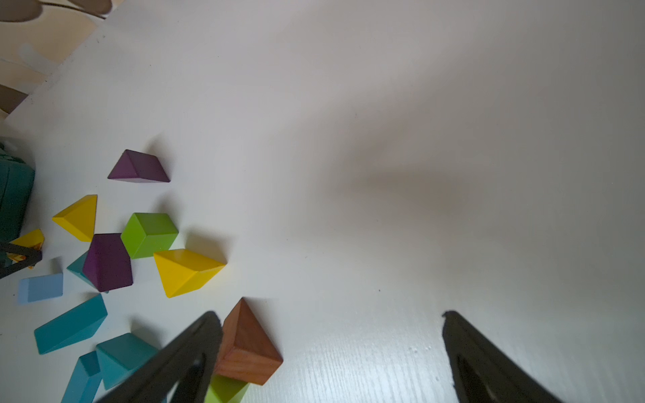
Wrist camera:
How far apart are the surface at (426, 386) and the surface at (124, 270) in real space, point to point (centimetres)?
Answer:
Approx. 30.5 centimetres.
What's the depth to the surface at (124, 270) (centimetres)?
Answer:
Approx. 24.7 centimetres.
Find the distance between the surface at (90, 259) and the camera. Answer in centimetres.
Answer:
Approx. 23.5 centimetres.
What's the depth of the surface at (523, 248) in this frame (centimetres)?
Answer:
Approx. 12.8 centimetres.
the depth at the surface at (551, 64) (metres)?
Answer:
Approx. 0.131 metres.
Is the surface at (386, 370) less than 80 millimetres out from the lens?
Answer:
No.
